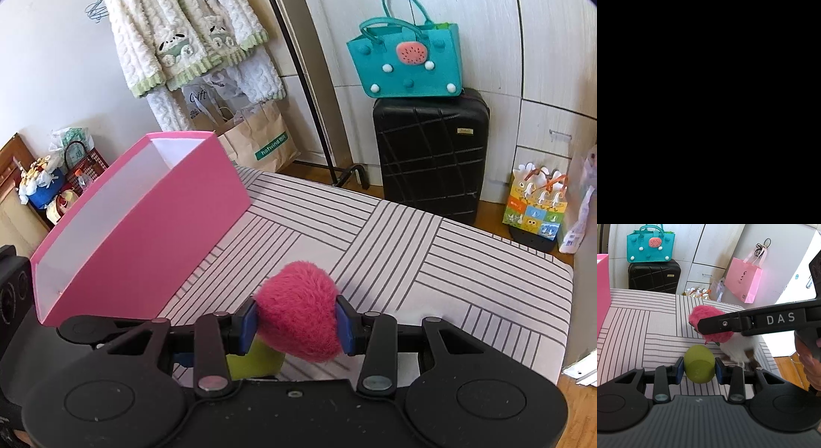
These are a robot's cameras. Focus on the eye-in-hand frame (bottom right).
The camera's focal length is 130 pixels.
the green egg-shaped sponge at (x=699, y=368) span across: 33 millimeters.
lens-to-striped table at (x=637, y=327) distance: 212 millimeters.
